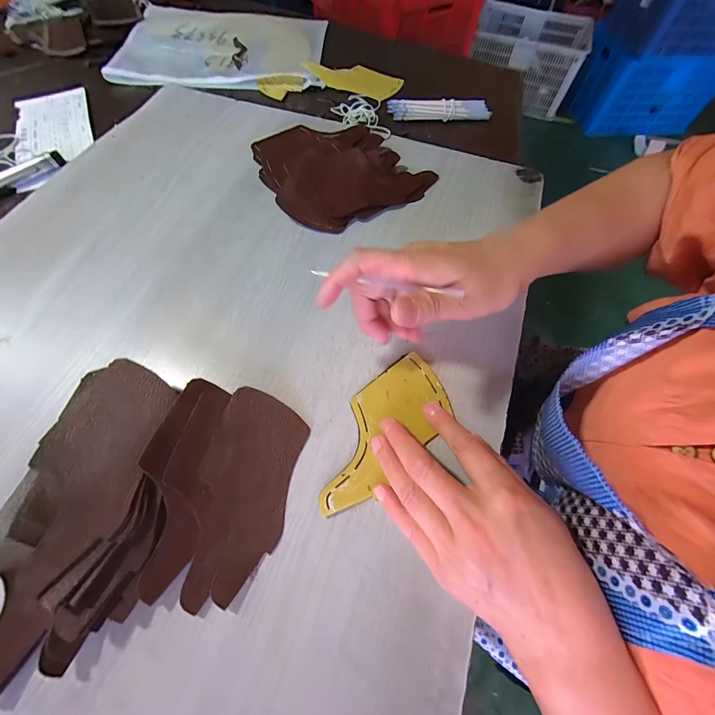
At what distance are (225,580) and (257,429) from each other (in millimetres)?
100

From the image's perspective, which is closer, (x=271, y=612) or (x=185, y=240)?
(x=271, y=612)

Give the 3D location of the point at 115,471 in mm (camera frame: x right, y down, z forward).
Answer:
(-161, 75, 206)

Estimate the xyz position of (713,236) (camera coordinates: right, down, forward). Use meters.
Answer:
(0.270, -0.092, 0.235)

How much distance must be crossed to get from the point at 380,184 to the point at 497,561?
14.91 inches

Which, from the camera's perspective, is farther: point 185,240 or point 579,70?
point 579,70

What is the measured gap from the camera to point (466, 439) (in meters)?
0.222

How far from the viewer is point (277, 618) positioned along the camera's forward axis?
0.203 m

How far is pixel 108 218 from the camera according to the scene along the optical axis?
14.03 inches

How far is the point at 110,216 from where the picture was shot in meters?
0.358

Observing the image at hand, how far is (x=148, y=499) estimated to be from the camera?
209 millimetres

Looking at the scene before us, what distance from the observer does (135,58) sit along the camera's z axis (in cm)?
51.2

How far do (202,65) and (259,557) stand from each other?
70.8 centimetres

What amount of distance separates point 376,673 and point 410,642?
0.026m

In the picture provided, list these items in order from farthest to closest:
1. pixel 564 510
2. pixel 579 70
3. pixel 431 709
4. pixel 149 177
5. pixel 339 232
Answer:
pixel 579 70, pixel 149 177, pixel 339 232, pixel 564 510, pixel 431 709

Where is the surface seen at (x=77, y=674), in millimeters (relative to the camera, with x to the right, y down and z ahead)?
(-170, 193, 189)

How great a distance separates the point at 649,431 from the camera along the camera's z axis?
0.647 ft

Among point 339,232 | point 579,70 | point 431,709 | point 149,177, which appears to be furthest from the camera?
point 579,70

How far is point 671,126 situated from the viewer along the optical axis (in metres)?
1.847

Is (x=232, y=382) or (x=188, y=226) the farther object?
(x=188, y=226)

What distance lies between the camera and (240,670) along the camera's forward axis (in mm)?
190

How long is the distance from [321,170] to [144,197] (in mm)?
221

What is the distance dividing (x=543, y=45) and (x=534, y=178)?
2.047 meters
